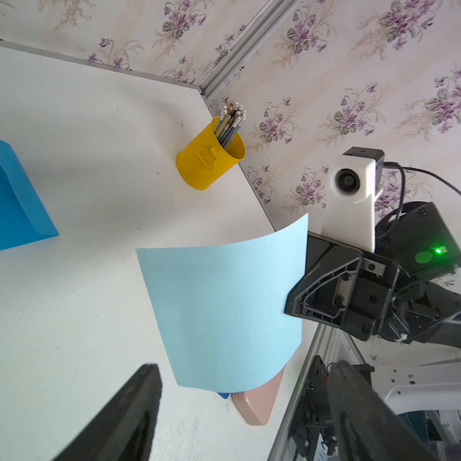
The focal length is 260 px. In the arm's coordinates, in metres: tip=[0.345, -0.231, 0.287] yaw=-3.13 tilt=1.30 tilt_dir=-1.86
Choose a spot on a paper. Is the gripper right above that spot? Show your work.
Paper: at (7, 208)
Where the gripper would land: (30, 427)
Offset right in the image: about -0.111 m
Offset up in the image: about 0.183 m
Image right, in the arm's axes = (cos(yaw), sin(yaw)) = (cos(-3.13), sin(-3.13)) = (-1.000, -0.012)
Image up, in the arm's axes = (-sin(yaw), cos(yaw)) = (0.012, -1.000)
Move = offset right * image right + offset up * image up = -0.111 * (-1.000, -0.012) + 0.183 * (0.012, -1.000) = (0.113, -0.182) m
New position = tip + move = (0.345, -0.231) + (0.113, -0.182) = (0.458, -0.413) m
Length of the move = sqrt(0.113^2 + (-0.182)^2) = 0.214 m
Lined up (within 0.02 m)? 0.214 >= 0.02, so no
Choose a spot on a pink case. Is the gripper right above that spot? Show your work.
Pink case: at (255, 402)
Where the gripper would land: (30, 427)
Offset right in the image: about 0.285 m
Offset up in the image: about 0.045 m
Image right, in the arm's axes = (cos(yaw), sin(yaw)) = (cos(-3.13), sin(-3.13)) = (-1.000, -0.012)
Image up, in the arm's axes = (-sin(yaw), cos(yaw)) = (0.012, -1.000)
Move = offset right * image right + offset up * image up = 0.285 * (-1.000, -0.012) + 0.045 * (0.012, -1.000) = (-0.284, -0.048) m
New position = tip + move = (0.345, -0.231) + (-0.284, -0.048) = (0.061, -0.279) m
Length of the move = sqrt((-0.284)^2 + (-0.048)^2) = 0.288 m
Lined up (within 0.02 m)? 0.288 >= 0.02, so no
